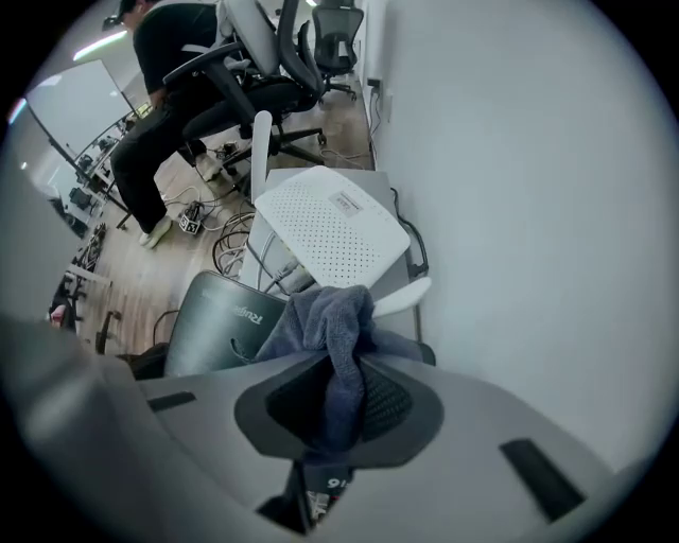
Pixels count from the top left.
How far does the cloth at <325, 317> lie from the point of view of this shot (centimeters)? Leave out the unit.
9.7
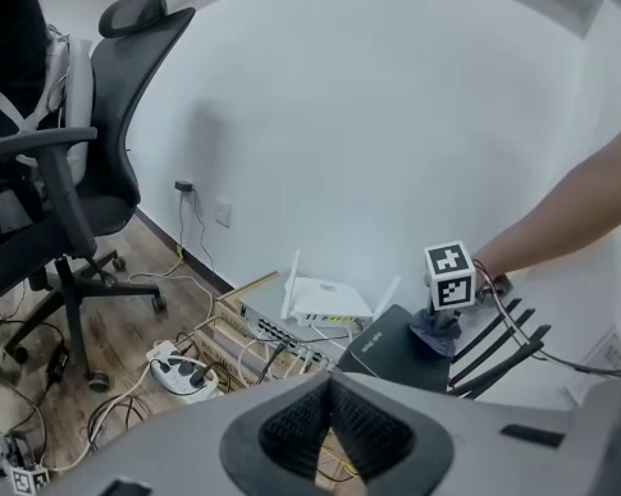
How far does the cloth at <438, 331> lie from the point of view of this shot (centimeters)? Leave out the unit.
31.9
